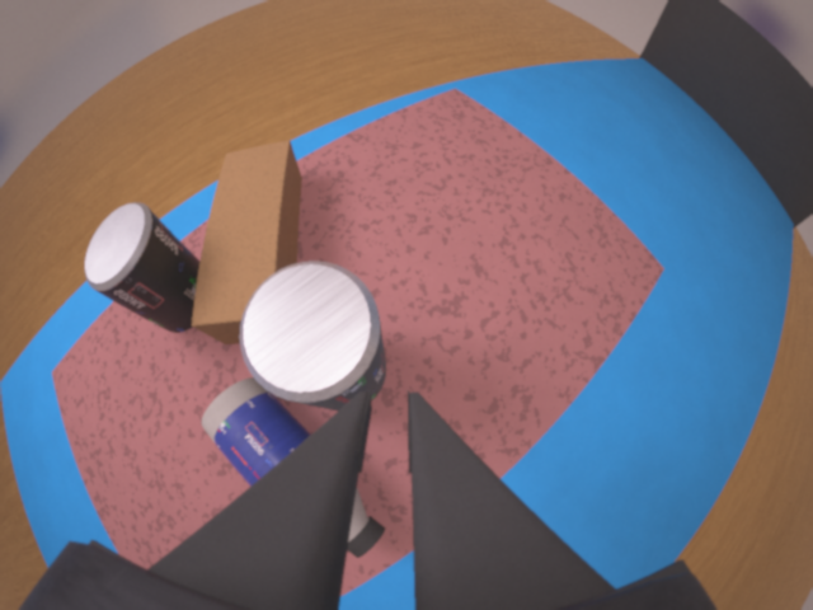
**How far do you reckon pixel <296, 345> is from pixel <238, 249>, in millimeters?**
134

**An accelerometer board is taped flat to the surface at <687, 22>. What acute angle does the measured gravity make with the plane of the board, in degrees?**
0

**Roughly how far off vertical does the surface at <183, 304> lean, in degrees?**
0

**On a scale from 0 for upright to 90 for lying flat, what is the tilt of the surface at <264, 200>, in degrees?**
90

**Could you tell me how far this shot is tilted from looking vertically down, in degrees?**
21

